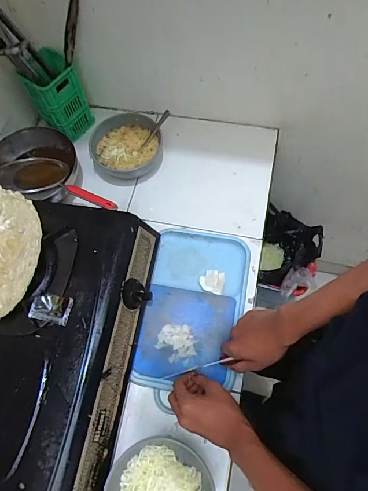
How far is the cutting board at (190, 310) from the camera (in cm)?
66.0
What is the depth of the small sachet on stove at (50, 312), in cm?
55.7
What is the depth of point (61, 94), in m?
0.734
